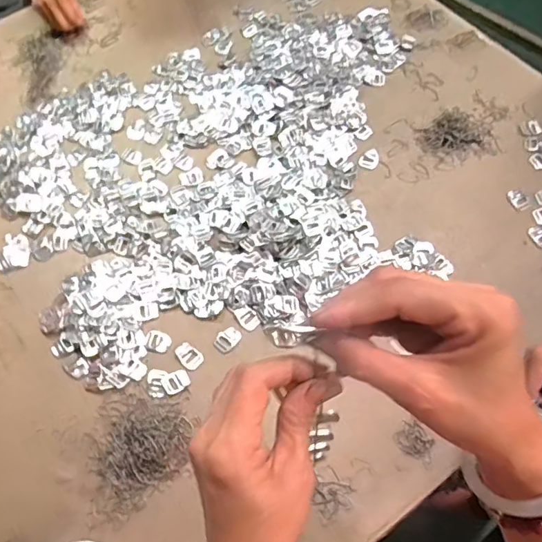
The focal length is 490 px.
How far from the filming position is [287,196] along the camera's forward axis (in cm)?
81.8

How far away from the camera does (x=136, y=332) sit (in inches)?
28.45

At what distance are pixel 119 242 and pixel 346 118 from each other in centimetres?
45.6

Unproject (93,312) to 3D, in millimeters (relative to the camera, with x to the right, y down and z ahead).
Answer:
(-268, 66, 724)

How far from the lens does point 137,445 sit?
620 mm

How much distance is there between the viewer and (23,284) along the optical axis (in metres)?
0.772

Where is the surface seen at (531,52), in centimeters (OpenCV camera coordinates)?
(85.0, -69.6, 175.9)

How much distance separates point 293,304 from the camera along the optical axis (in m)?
0.738

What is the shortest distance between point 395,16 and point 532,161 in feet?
1.421

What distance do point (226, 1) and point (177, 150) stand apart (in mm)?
409

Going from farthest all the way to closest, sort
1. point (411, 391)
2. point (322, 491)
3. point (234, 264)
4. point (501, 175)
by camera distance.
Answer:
1. point (501, 175)
2. point (234, 264)
3. point (322, 491)
4. point (411, 391)

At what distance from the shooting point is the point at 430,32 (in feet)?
3.473

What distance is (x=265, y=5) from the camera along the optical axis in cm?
110.1

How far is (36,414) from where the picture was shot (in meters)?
0.660

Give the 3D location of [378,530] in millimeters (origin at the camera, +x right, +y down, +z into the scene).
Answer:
(137, 334, 582)

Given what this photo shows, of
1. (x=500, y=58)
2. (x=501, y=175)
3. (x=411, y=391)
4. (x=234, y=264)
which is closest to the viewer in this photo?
(x=411, y=391)

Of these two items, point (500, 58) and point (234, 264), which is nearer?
point (234, 264)

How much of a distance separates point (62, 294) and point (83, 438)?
0.237 metres

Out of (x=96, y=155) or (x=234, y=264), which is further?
(x=96, y=155)

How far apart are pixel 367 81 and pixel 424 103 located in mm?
115

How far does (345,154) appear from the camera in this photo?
894mm

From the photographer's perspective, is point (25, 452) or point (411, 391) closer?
point (411, 391)

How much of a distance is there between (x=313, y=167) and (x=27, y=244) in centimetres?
49.1
